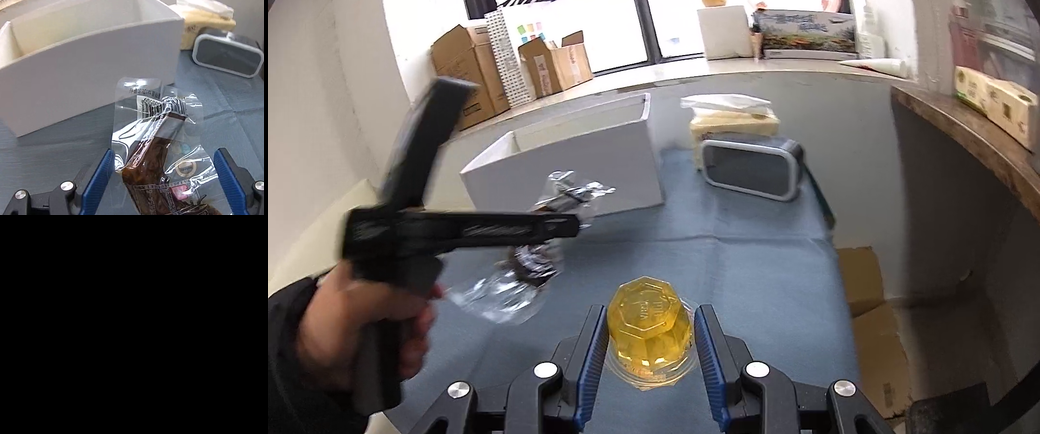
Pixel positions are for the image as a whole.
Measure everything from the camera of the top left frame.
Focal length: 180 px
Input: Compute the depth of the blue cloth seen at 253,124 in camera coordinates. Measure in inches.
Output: 8.9 inches
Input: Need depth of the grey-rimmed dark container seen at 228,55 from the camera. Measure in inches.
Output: 11.0 inches
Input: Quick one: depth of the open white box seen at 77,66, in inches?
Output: 7.9 inches
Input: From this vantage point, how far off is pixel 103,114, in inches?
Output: 10.3 inches
